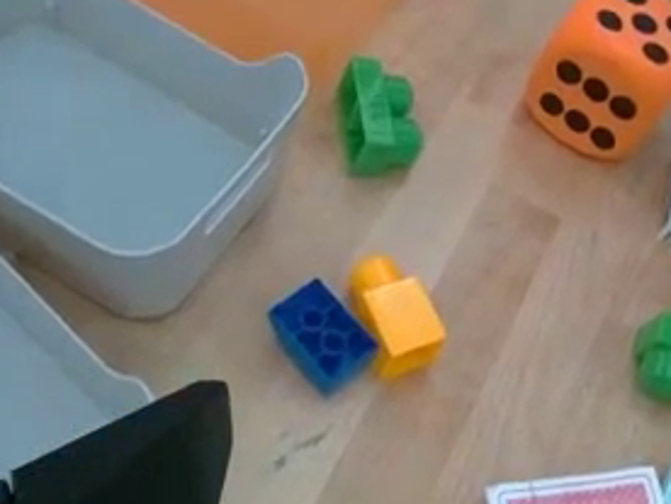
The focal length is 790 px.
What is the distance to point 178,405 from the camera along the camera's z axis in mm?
97

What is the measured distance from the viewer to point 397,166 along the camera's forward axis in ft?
1.531

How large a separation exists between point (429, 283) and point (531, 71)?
0.610 ft

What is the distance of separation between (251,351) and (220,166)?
0.360ft

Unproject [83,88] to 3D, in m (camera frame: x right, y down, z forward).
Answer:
(-0.139, -0.091, 0.460)

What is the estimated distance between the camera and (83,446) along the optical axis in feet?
0.285

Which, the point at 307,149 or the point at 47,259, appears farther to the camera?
the point at 307,149

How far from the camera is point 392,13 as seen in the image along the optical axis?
1.741 ft

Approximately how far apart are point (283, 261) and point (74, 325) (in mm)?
107

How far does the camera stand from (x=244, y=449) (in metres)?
0.373

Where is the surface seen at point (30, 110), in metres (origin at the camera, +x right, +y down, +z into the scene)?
(-0.163, -0.076, 0.447)

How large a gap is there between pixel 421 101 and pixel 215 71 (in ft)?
0.444

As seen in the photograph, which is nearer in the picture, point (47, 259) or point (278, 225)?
point (47, 259)

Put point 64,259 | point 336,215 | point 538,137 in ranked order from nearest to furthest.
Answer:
point 64,259, point 336,215, point 538,137

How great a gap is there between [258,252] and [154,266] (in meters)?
0.093

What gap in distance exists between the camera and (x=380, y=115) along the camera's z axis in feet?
1.462

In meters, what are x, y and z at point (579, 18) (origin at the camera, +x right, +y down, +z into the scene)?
(0.141, -0.135, 0.443)

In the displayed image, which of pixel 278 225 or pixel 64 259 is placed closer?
pixel 64 259

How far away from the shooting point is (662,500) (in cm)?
36.8

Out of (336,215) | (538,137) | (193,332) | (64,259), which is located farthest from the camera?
(538,137)

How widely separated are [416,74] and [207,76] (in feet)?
0.466

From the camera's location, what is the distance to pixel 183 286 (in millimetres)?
385

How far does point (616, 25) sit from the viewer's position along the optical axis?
44.2 centimetres
